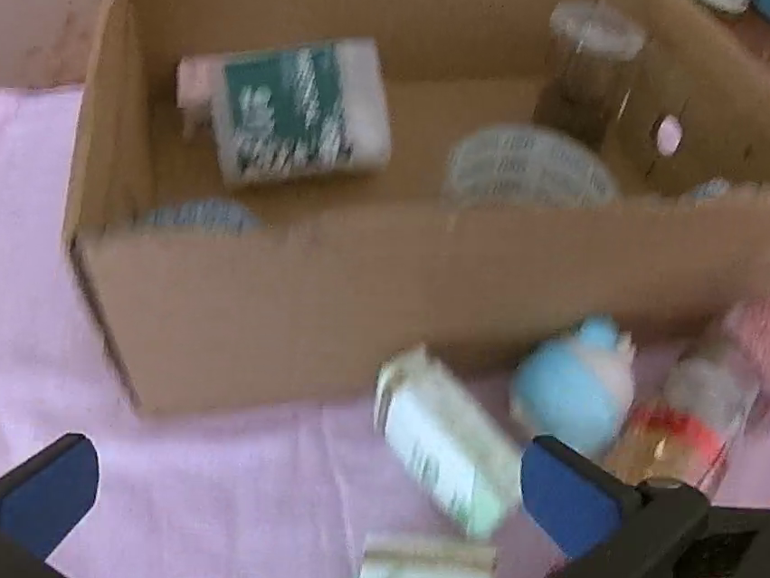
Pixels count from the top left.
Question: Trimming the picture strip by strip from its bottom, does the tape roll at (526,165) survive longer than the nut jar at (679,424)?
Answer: yes

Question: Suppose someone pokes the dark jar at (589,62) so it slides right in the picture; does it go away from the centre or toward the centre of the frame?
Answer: away from the centre

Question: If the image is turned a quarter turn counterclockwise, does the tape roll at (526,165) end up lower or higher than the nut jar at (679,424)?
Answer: lower

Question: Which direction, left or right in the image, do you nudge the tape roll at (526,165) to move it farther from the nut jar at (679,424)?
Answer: left

